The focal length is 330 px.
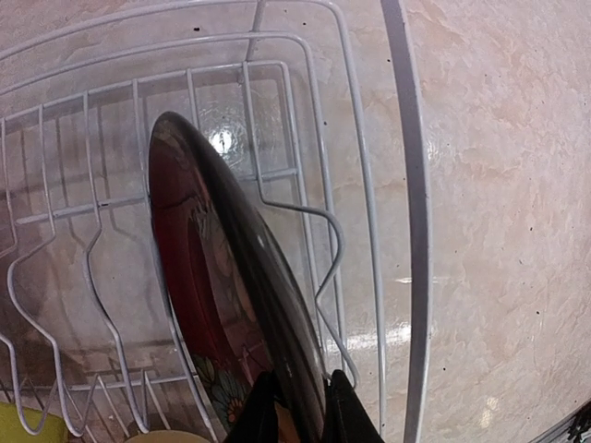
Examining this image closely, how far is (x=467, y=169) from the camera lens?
8.77 inches

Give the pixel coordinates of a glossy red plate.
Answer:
[212, 295]

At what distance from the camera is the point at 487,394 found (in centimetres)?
26.8

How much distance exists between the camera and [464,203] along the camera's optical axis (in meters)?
0.23

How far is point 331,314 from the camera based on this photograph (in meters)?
0.21

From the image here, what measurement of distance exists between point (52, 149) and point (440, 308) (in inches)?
11.67

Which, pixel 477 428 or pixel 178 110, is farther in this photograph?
pixel 477 428

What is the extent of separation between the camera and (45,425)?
0.11m

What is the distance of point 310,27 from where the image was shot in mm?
184

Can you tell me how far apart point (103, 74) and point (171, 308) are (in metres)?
0.15

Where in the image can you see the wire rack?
(413, 231)

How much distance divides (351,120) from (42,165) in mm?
200

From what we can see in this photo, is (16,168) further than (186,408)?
No

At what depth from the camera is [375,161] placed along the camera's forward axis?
0.674 feet

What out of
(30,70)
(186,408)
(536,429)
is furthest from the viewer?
(536,429)

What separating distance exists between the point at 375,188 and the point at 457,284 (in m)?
0.11

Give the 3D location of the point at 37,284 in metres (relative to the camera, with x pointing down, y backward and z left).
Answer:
(0.042, -0.166, 0.172)

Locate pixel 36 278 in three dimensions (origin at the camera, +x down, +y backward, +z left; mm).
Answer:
(37, -166, 172)

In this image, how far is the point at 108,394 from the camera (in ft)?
0.61
